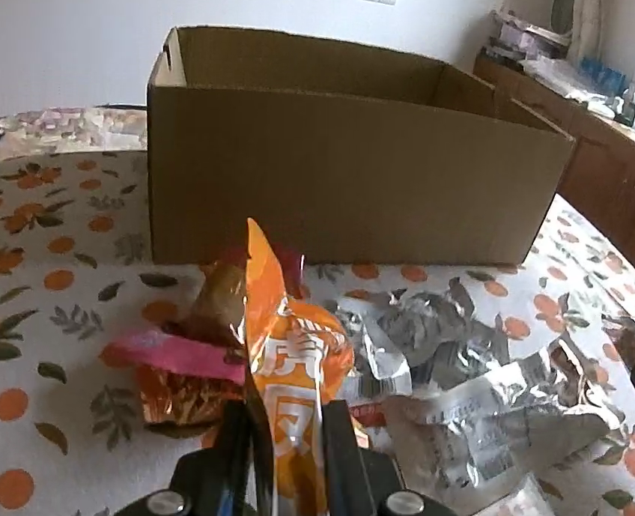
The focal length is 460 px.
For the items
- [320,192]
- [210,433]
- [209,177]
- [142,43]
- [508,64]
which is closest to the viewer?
[210,433]

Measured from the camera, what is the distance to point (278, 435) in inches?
3.89

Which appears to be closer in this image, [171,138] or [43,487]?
[43,487]

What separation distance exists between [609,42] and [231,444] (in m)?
2.370

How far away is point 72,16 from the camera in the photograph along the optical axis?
1.593 m

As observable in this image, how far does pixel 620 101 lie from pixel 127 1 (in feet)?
6.878

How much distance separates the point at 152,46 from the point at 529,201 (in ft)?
6.306

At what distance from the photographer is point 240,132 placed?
251 mm

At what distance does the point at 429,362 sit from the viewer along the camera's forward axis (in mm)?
245

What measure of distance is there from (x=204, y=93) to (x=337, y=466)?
206 millimetres

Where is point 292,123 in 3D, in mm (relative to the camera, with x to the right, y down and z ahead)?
(-14, -77, 253)

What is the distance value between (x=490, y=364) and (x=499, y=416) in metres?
0.044

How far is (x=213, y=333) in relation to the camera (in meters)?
0.220

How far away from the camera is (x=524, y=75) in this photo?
183.5 cm

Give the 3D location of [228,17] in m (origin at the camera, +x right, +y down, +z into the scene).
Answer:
(-0.371, -1.064, 1.802)

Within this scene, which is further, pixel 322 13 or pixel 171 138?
pixel 322 13

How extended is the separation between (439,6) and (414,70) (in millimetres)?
1859

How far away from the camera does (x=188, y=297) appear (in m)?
0.275

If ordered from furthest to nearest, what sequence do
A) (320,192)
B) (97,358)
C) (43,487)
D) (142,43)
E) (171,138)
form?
(142,43) → (320,192) → (171,138) → (97,358) → (43,487)

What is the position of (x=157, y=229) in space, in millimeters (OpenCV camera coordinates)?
(-100, -19, 278)

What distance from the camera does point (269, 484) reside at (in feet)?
0.302

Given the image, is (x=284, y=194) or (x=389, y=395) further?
(x=284, y=194)

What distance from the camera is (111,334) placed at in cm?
23.8
